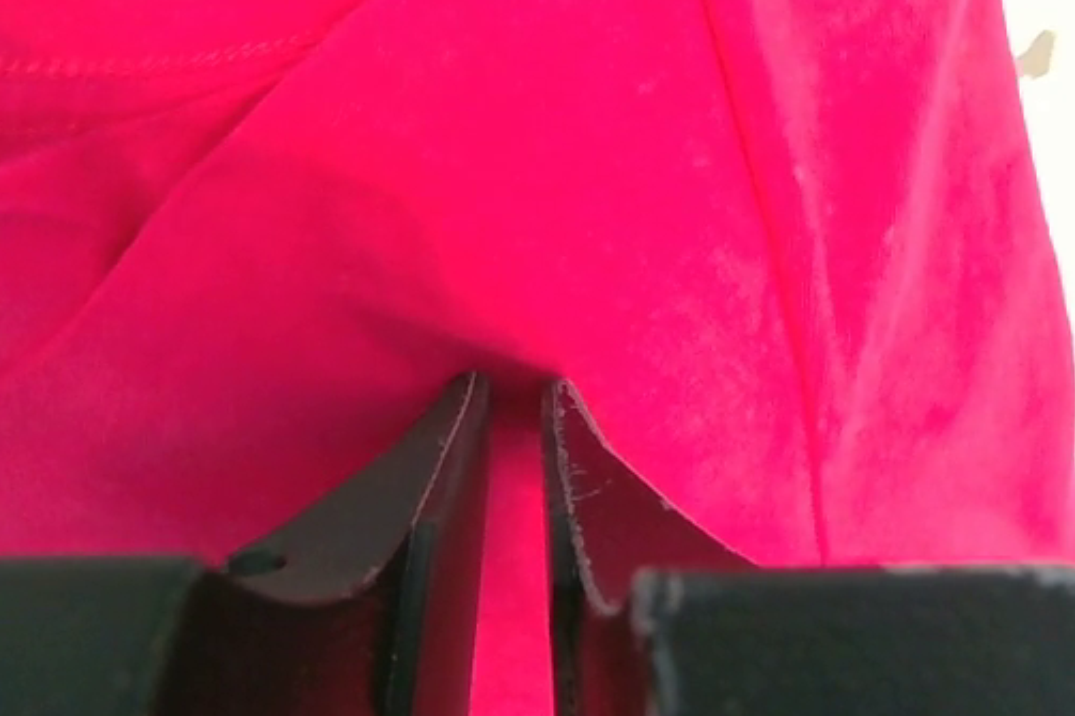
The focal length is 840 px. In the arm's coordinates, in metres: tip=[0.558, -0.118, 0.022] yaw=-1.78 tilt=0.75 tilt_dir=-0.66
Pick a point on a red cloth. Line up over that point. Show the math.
Red cloth: at (627, 99)
Spot straight below the gripper: (512, 392)
Error right in the picture ≈ 0.019 m
Error up in the picture ≈ 0.051 m
Picture right, in the arm's axes = (cos(yaw), sin(yaw)) = (cos(-1.78), sin(-1.78)) = (-0.208, -0.978)
Picture up, in the arm's axes = (-sin(yaw), cos(yaw)) = (0.978, -0.208)
Move = error right × picture right + error up × picture up = 0.019 × (-0.208, -0.978) + 0.051 × (0.978, -0.208) = (0.046, -0.029) m
Target = tip + move = (0.558, -0.118) + (0.046, -0.029) = (0.604, -0.147) m
Length of the move = √(0.046² + (-0.029)²) = 0.054 m
Lined up to begin with (within 0.02 m)? 0.054 ≥ 0.02, so no
